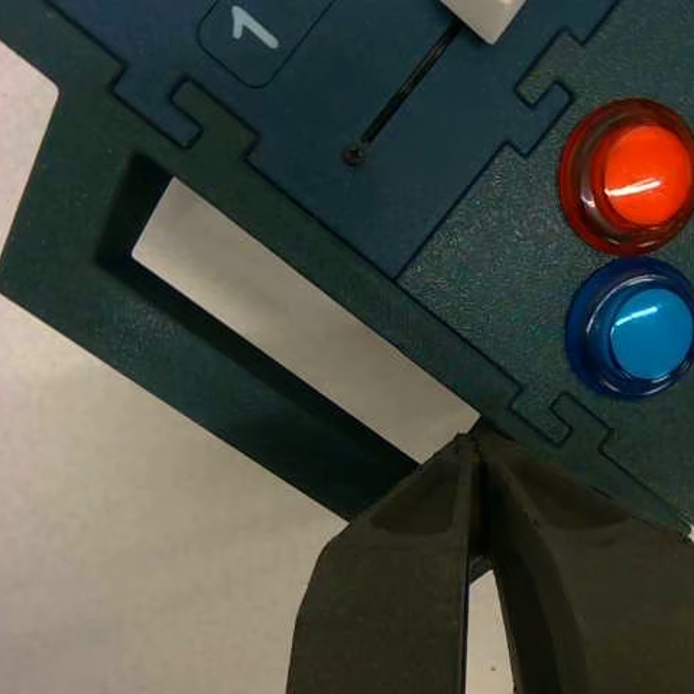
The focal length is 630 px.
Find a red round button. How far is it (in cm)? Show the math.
Location: (628, 169)
Opposite edges: (629, 100), (629, 253)
Size in the image = 253 - 100 = 153 px
True size ≈ 3.2 cm
Depth = focal length · true size / size in the image = 630 · 3.2 / 153 = 13.2 cm
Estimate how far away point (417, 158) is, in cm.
12.8
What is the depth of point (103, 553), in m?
0.215
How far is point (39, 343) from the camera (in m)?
0.198
